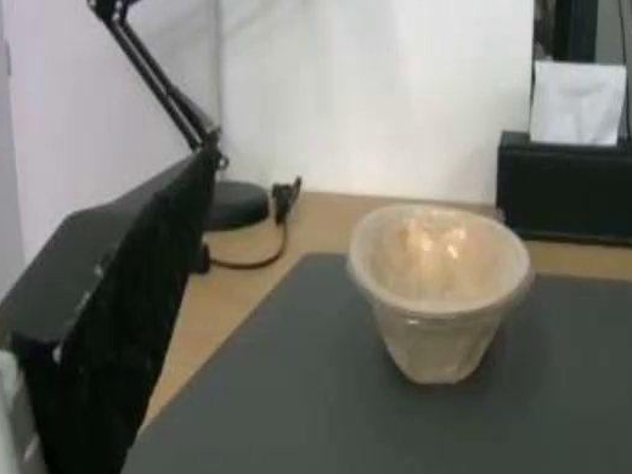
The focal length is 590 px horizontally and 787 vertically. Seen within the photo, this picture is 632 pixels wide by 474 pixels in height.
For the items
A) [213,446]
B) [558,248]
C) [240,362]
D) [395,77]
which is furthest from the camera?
[395,77]

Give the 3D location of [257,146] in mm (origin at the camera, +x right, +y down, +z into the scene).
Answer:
(-98, -118, 1033)

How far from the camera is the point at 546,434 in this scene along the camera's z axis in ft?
1.331

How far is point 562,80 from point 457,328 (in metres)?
0.477

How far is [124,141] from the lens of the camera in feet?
3.566

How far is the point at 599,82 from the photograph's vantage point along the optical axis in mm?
753

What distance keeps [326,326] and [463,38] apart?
487 millimetres

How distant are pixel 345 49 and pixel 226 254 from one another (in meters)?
0.352

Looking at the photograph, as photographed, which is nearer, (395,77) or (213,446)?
(213,446)

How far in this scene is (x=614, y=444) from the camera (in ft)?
1.273

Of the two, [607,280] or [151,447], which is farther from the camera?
[607,280]

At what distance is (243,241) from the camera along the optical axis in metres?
0.802

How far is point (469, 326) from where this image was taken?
417mm

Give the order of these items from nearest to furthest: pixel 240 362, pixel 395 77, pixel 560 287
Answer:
pixel 240 362 → pixel 560 287 → pixel 395 77

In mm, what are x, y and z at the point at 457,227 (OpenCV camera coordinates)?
(139, -7, 568)

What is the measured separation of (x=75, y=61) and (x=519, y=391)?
922 mm

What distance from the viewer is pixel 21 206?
1.174 m

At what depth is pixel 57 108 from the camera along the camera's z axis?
3.670 ft

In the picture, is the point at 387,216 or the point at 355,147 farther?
the point at 355,147

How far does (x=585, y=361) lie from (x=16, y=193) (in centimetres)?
104.2

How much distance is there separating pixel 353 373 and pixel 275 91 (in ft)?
1.925

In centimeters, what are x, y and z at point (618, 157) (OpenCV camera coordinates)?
(37.8, -7.4, 69.5)

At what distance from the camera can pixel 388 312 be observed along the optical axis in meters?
0.431
